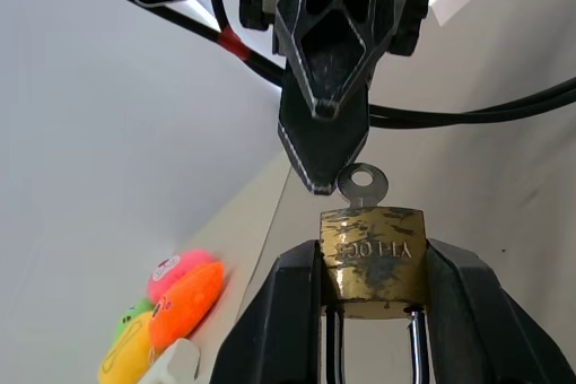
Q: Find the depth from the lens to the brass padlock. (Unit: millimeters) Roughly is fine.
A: 89 mm
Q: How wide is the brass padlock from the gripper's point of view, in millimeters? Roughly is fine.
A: 22 mm
